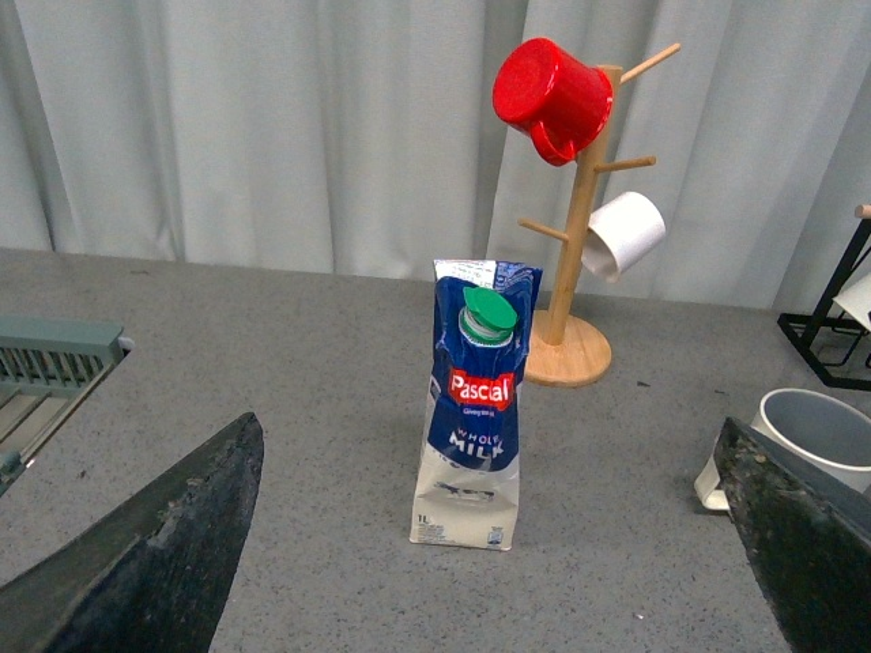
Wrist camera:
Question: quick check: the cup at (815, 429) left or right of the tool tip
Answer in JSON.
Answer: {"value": "right"}

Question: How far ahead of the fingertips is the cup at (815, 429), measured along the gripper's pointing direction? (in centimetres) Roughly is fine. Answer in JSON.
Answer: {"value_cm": 25}

